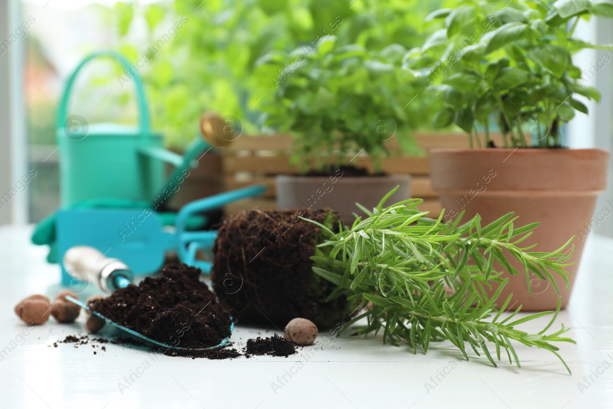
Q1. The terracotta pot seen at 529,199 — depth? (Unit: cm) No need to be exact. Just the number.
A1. 61

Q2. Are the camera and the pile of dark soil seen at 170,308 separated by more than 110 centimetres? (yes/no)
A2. no

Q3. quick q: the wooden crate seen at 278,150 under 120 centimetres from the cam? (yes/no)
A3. yes

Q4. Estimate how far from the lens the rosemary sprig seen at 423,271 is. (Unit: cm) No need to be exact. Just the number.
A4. 55

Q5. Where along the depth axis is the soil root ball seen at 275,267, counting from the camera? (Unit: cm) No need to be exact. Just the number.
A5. 58

